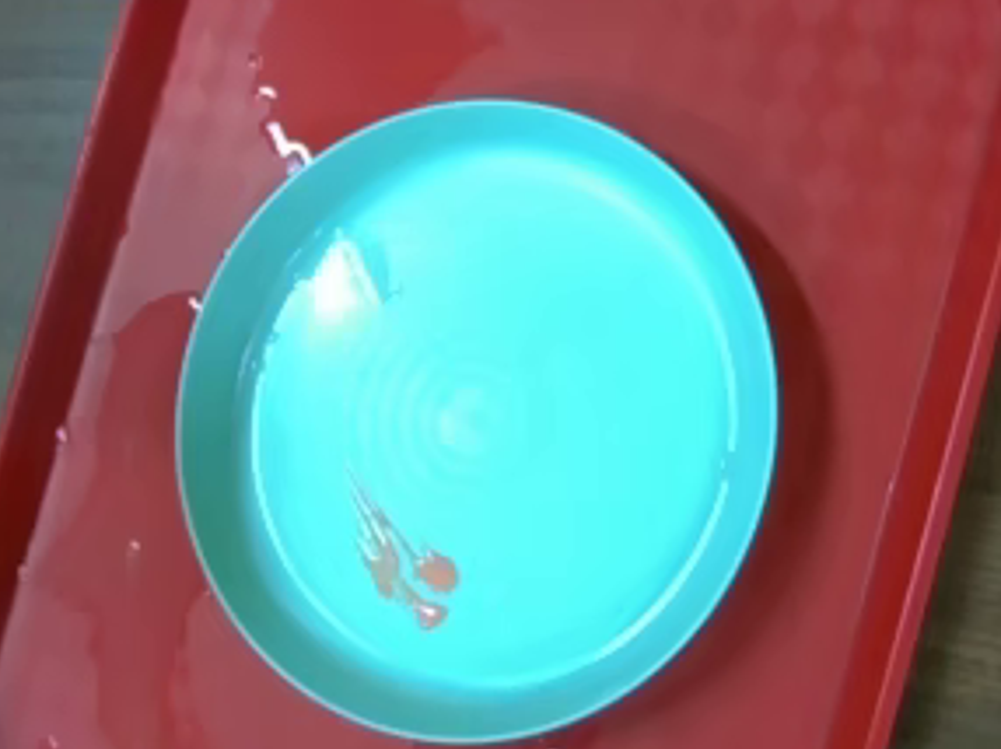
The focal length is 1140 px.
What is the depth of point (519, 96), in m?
0.352
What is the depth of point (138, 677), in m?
0.371
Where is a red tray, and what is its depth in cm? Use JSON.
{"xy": [796, 12], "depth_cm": 32.7}
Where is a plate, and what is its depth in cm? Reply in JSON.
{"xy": [477, 386], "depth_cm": 34.3}
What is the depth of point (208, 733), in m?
0.360
